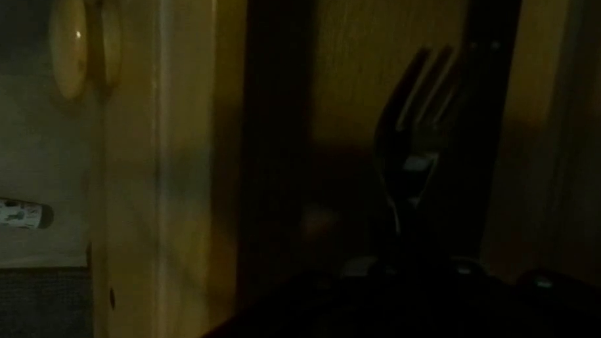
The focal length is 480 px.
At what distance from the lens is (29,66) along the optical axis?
79.5 centimetres

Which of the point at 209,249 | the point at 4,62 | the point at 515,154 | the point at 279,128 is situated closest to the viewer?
the point at 209,249

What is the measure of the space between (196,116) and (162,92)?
0.020 m

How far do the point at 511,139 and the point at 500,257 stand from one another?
0.053 metres

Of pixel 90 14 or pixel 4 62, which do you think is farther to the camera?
pixel 4 62

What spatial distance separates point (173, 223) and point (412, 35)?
0.861 feet

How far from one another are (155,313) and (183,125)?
0.076 metres

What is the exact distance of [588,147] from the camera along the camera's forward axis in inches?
6.34

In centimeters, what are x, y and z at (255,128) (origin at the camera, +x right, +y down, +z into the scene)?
(-3.0, -2.6, 32.1)

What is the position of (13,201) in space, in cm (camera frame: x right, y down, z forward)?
(-47.0, 5.3, 80.2)

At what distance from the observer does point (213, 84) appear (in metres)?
0.139

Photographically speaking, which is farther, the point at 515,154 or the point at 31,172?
the point at 31,172

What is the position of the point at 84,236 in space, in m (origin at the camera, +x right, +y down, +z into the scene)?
(-0.387, 0.122, 0.872)

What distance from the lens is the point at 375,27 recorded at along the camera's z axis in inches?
13.57

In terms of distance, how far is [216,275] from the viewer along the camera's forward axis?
0.507 feet

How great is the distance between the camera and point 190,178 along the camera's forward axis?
0.152 m

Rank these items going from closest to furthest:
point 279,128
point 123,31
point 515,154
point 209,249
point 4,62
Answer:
1. point 209,249
2. point 123,31
3. point 515,154
4. point 279,128
5. point 4,62

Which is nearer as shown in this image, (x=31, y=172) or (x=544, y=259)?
(x=544, y=259)

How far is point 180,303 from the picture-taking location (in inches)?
6.58

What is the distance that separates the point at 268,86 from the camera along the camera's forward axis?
1.045 feet

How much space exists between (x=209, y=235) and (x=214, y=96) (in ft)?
0.141

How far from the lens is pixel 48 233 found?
84.1 cm

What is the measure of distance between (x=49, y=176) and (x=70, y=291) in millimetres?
212
